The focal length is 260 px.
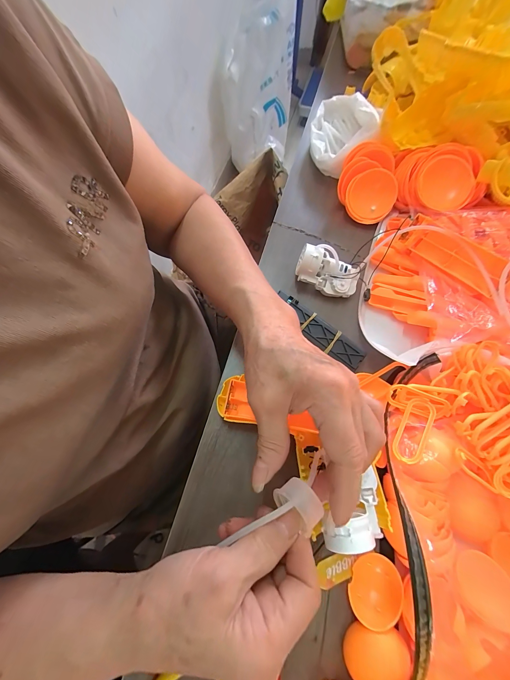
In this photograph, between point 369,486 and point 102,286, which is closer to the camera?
point 102,286

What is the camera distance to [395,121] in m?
0.343

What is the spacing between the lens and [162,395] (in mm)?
260

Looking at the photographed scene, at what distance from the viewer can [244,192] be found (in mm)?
610

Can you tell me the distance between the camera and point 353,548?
0.586ft

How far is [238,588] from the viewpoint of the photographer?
0.134 m

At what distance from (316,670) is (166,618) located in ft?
0.478

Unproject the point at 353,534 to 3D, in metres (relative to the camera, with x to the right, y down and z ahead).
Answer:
(0.067, 0.134, 0.181)

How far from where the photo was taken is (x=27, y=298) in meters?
0.143

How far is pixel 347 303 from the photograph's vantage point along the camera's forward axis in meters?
0.299

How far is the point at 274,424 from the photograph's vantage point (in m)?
0.163

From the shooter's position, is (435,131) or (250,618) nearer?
(250,618)

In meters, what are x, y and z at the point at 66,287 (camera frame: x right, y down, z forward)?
(-0.112, -0.031, 0.156)

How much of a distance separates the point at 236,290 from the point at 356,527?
192 mm

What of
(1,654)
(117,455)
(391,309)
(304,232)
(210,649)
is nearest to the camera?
(210,649)

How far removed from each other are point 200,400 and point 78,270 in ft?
0.583

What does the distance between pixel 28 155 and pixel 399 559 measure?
357 millimetres

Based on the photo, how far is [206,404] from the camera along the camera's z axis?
0.973ft

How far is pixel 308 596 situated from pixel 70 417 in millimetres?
171

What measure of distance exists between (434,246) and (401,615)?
1.067ft

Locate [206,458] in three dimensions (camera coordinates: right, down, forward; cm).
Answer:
(-4.4, 10.8, 24.0)

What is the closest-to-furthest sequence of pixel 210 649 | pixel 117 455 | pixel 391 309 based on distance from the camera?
pixel 210 649, pixel 117 455, pixel 391 309

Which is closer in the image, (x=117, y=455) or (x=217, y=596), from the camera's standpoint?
(x=217, y=596)
